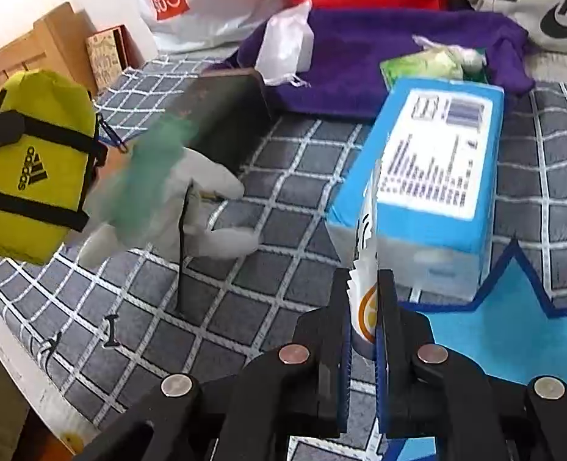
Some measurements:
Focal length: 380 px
Prompt: What distance is there between the spot at column 507, row 204 and the spot at column 284, row 425 in inches? Roughly is fine.
Response: 10

Prompt: Give an estimate of the distance between the spot at column 265, row 331 and the spot at column 383, row 380. In inches, please. Roughly is fine.
Response: 7

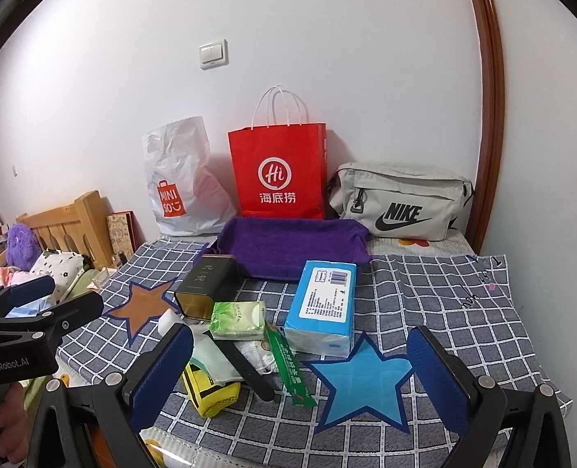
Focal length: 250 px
Prompt: What distance is there between the spot at column 470, row 314 and the spot at column 481, row 321 in inches? Roughly is fine.
Response: 1

Prompt: Give an estimate of the distance between the spot at column 344, row 304 and the spot at column 191, row 177. In inches, please. Roughly is fine.
Response: 18

